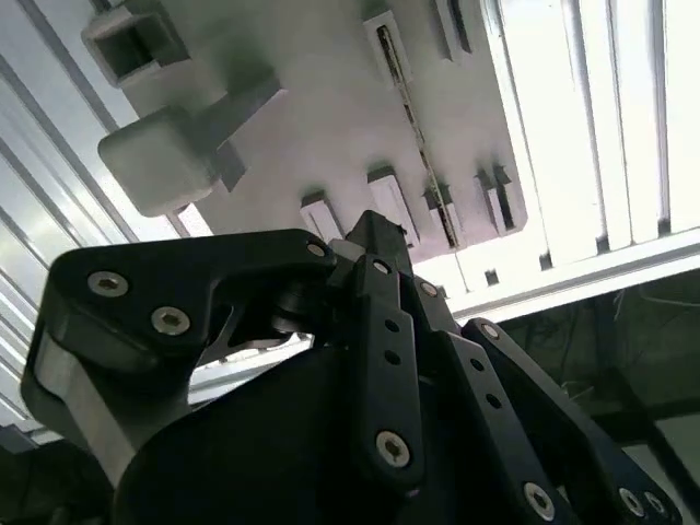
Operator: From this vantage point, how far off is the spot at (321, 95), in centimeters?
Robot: 25.4 centimeters
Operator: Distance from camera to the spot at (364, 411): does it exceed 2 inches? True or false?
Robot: True
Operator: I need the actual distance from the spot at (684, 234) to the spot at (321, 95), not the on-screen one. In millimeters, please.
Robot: 265 millimeters
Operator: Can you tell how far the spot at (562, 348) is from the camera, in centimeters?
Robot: 132.4 centimeters
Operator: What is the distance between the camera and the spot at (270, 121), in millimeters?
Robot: 263 millimeters
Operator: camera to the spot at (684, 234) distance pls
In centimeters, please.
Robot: 29.8 centimeters
